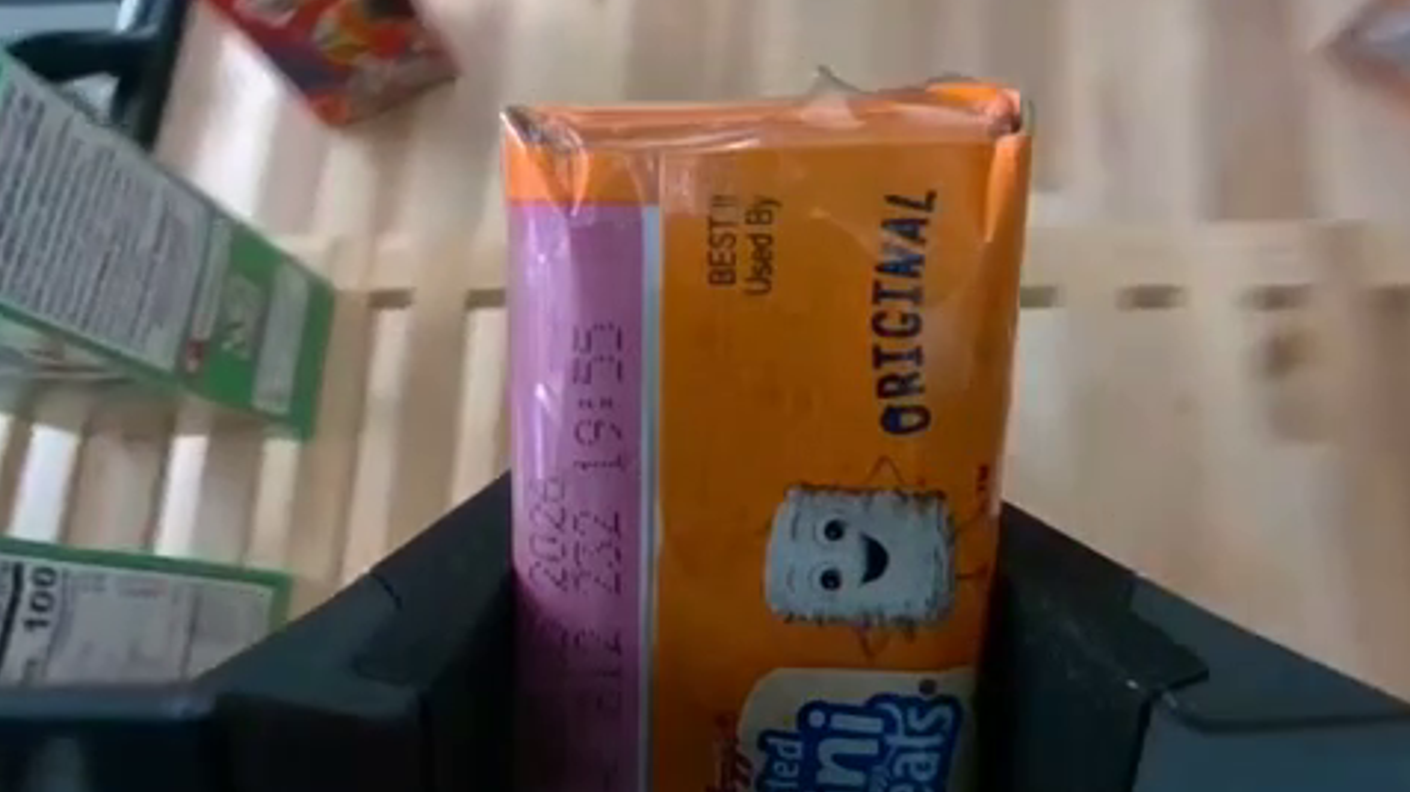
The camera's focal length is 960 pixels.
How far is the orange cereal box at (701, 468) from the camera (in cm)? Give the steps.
Physical size ≈ 3.6 cm
Opposite edges: (512, 468), (997, 468)
Apparent size = 997 - 512 = 485 px
Distance = focal length * physical size / apparent size = 960 * 3.6 / 485 = 7.1 cm
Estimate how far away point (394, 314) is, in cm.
25.4
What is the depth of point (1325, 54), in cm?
40.0
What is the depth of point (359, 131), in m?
0.473
